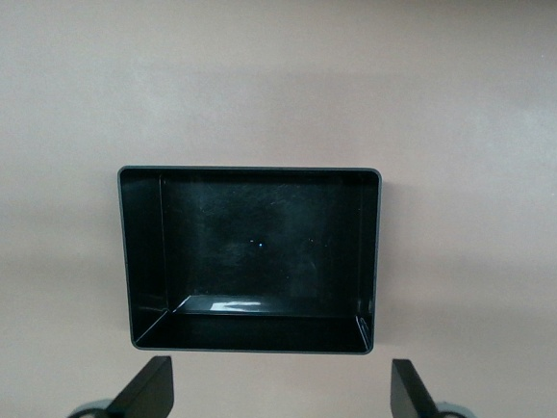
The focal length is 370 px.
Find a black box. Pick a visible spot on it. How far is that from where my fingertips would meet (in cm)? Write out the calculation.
Where the fingertips would meet: at (285, 368), depth: about 16.4 cm
Black box: at (250, 171), depth: about 50.5 cm
Ahead = object depth - fingertip depth = 50.5 - 16.4 = 34.1 cm
Right of the fingertips: about -7.0 cm
Down from the fingertips: about -14.2 cm
Total distance = sqrt(ahead^2 + right^2 + down^2) = sqrt(34.1^2 + (-7.0)^2 + (-14.2)^2) = 37.6 cm
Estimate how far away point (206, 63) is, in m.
0.518
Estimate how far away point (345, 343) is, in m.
0.497
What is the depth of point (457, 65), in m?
0.509
